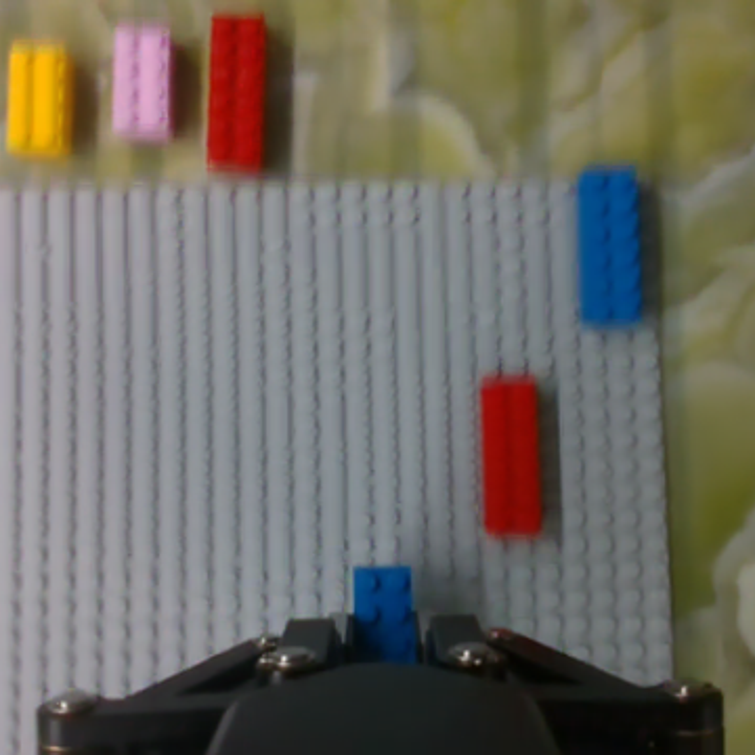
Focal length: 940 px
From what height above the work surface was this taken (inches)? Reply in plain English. The camera is 11.3 inches above the work surface.
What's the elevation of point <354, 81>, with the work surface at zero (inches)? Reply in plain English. Relative to the work surface, the height of point <354, 81> is 0.0 inches.
